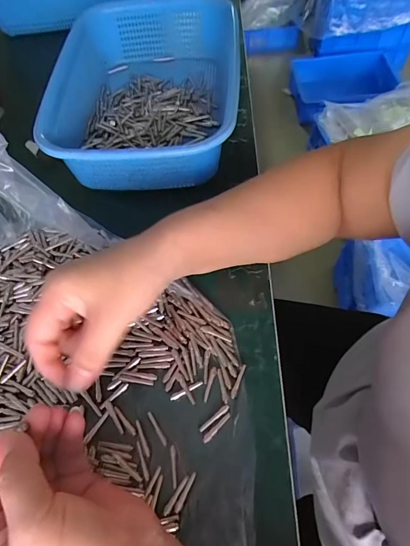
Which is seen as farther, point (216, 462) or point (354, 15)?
point (354, 15)

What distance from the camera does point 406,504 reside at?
224 mm

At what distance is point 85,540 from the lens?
17.6cm

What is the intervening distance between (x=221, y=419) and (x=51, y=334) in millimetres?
145

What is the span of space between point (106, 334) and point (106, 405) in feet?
0.268

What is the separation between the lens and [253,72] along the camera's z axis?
82.69 inches

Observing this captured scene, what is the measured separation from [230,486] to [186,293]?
0.530 ft

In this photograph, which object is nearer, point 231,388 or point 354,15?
point 231,388

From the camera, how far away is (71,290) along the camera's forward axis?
241 millimetres

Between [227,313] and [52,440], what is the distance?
0.567 ft

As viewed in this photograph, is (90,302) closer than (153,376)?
Yes

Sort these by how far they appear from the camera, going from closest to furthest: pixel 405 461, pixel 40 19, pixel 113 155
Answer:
pixel 405 461 → pixel 113 155 → pixel 40 19

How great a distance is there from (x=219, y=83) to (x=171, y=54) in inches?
3.89

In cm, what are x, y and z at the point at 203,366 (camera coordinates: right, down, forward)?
(-0.2, 8.0, 30.8)

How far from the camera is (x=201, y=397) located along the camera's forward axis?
29.6 centimetres

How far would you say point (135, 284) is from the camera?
24.9cm

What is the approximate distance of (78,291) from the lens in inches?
9.51

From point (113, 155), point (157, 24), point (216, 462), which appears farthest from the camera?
point (157, 24)

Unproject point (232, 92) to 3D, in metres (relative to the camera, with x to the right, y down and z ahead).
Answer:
(0.032, -0.212, 0.441)

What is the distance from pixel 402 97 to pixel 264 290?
1.271 meters

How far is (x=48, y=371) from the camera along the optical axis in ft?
0.816

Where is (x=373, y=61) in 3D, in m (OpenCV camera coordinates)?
(0.797, -0.997, 1.798)

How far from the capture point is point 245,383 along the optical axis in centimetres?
30.1
